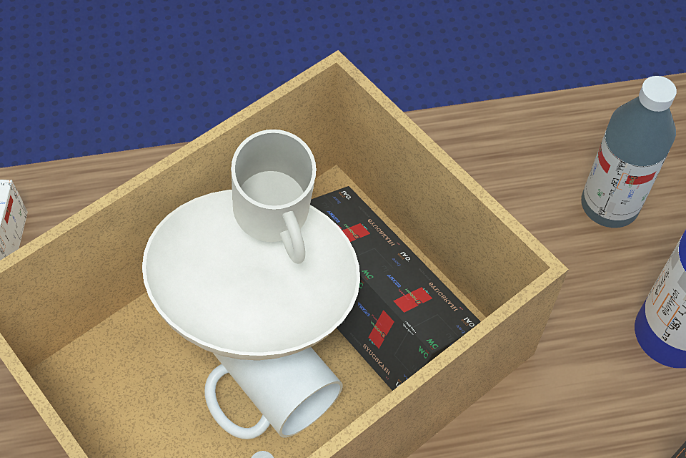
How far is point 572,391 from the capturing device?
96.1 centimetres

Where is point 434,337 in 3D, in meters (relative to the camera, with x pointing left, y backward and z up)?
(-0.080, -0.889, -0.094)

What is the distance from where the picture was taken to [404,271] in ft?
3.071

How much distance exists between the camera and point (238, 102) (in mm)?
1991

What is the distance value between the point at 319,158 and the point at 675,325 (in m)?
0.386

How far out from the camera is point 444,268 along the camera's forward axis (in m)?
1.011

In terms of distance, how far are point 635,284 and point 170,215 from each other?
1.528 ft

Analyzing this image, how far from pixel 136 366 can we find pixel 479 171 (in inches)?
16.13

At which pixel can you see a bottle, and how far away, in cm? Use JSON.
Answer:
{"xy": [631, 155], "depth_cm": 94.7}

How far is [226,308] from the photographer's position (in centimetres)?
89.8

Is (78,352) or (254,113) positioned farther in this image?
(78,352)

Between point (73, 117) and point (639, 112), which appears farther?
point (73, 117)

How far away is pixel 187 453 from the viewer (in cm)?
92.6

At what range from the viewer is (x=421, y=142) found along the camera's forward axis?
0.899 m

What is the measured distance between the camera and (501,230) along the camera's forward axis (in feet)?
2.850

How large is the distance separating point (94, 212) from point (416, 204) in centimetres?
30.5

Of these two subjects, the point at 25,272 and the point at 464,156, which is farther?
the point at 464,156

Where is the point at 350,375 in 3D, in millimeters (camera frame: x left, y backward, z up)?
(-7, -965, -138)
